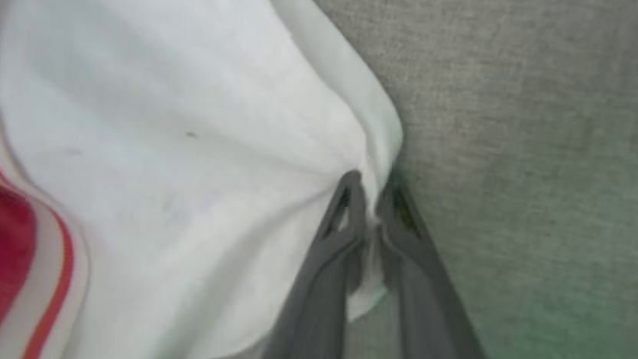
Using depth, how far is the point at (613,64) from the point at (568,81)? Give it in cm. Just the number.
1
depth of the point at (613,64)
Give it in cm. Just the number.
7
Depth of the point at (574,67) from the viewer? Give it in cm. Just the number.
8
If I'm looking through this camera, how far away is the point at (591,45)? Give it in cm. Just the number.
7
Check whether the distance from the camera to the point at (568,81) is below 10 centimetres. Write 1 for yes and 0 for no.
1
